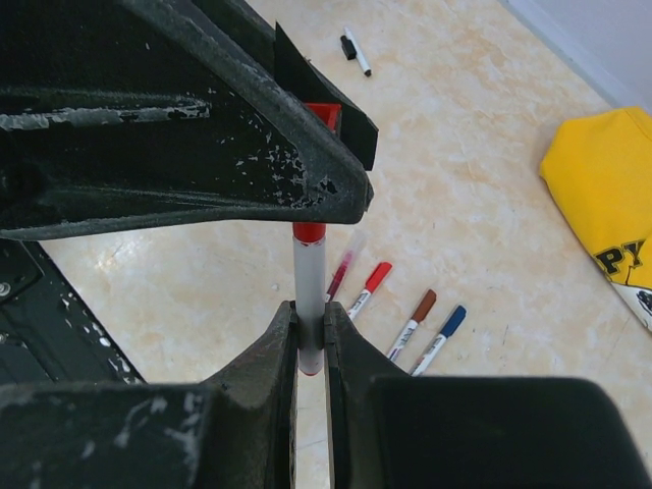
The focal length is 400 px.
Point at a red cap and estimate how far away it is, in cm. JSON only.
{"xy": [379, 274], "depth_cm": 45.6}
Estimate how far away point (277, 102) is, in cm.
7.6
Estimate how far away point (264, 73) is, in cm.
7.6
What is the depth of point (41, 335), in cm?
40.5
